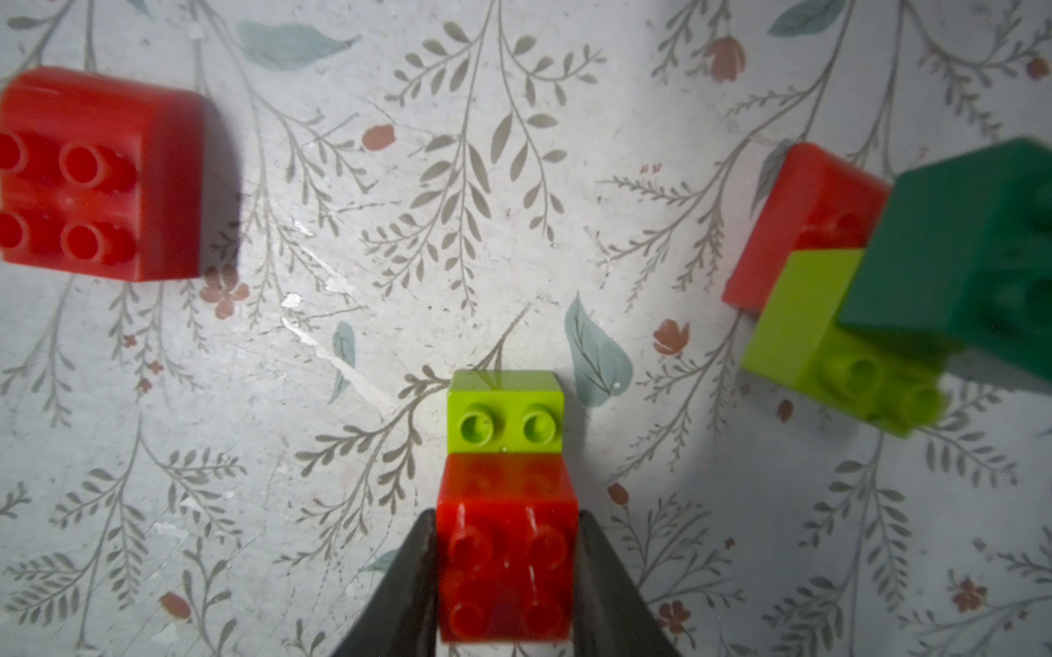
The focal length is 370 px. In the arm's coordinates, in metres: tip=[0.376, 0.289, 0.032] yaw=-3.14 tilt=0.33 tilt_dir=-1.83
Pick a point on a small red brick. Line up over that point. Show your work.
Small red brick: pixel (506, 568)
Where the gripper would land: (512, 532)
Offset right in the picture ≈ -0.002 m
Offset up in the picture ≈ 0.000 m
Picture right, in the arm's axes = (cos(yaw), sin(yaw)) = (cos(-3.14), sin(-3.14)) = (-1.000, -0.002)
Picture up, in the arm's axes = (-sin(yaw), cos(yaw)) = (0.002, -1.000)
Move = offset right · picture right + offset up · picture up = -0.002 · (-1.000, -0.002) + 0.000 · (0.002, -1.000) = (0.002, 0.000) m
Goal = tip + move = (0.376, 0.289) + (0.002, 0.000) = (0.378, 0.289) m
Distance to move = √(0.002² + 0.000²) = 0.002 m
Lined up already (within 0.02 m)? 0.002 < 0.02, so yes
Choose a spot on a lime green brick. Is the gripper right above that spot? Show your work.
Lime green brick: pixel (506, 413)
Where the gripper would land: (512, 532)
Offset right in the picture ≈ -0.001 m
Offset up in the picture ≈ 0.027 m
Picture right, in the arm's axes = (cos(yaw), sin(yaw)) = (cos(-3.14), sin(-3.14)) = (-1.000, -0.002)
Picture up, in the arm's axes = (-sin(yaw), cos(yaw)) = (0.002, -1.000)
Move = offset right · picture right + offset up · picture up = -0.001 · (-1.000, -0.002) + 0.027 · (0.002, -1.000) = (0.001, -0.027) m
Goal = tip + move = (0.376, 0.289) + (0.001, -0.027) = (0.377, 0.262) m
Distance to move = √(0.001² + (-0.027)²) = 0.027 m
Lined up (within 0.02 m)? 0.027 ≥ 0.02, so no
